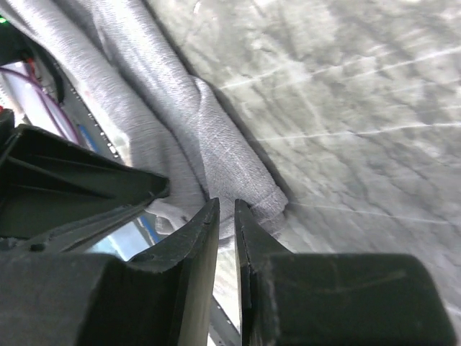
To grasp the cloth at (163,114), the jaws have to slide left.
